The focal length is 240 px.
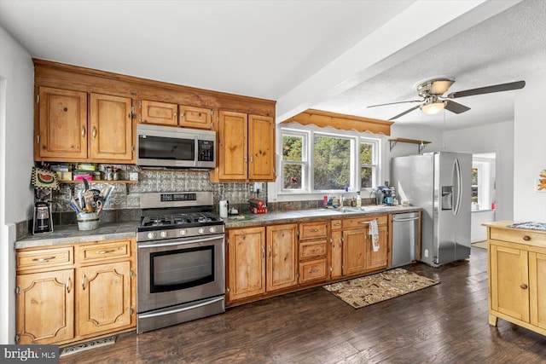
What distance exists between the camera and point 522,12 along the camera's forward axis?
1591 millimetres

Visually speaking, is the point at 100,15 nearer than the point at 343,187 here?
Yes

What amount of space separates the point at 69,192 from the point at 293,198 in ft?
8.83

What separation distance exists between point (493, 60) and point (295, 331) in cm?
307

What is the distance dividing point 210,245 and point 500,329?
281 cm

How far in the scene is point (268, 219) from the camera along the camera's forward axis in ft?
9.26

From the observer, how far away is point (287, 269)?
2.93 m

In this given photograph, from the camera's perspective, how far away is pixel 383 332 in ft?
7.21

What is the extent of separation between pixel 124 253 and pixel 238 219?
1.13 m

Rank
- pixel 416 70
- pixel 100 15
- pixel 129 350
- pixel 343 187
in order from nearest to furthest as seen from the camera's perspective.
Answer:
pixel 100 15
pixel 129 350
pixel 416 70
pixel 343 187

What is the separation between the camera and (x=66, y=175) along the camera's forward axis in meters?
2.36

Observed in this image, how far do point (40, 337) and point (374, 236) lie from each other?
365 centimetres

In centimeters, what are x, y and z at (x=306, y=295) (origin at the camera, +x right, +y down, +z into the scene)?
(40, 135, 292)

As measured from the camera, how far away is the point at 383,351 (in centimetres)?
194

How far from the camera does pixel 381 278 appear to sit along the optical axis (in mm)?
3393

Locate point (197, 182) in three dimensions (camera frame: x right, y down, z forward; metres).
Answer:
(-0.94, 0.01, 3.06)

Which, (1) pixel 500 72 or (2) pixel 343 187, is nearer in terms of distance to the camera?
(1) pixel 500 72

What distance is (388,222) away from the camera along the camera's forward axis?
371 centimetres

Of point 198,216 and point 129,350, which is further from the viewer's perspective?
point 198,216

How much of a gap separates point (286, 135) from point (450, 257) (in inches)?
130

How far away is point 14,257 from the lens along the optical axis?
1825 mm

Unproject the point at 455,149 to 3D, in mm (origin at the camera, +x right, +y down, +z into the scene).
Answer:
(3973, -704, 5309)

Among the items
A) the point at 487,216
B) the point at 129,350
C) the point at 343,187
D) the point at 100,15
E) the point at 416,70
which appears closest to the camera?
the point at 100,15
